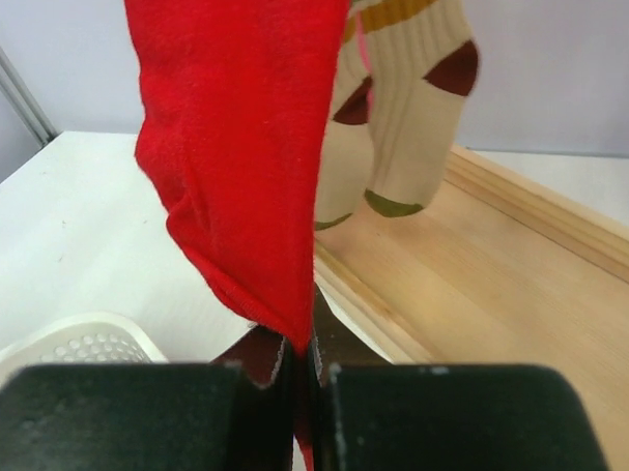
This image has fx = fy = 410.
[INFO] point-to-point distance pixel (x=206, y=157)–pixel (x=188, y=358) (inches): 13.3
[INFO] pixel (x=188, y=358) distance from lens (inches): 15.4
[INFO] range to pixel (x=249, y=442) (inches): 1.8
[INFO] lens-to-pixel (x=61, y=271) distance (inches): 19.7
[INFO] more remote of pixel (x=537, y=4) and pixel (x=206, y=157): pixel (x=537, y=4)
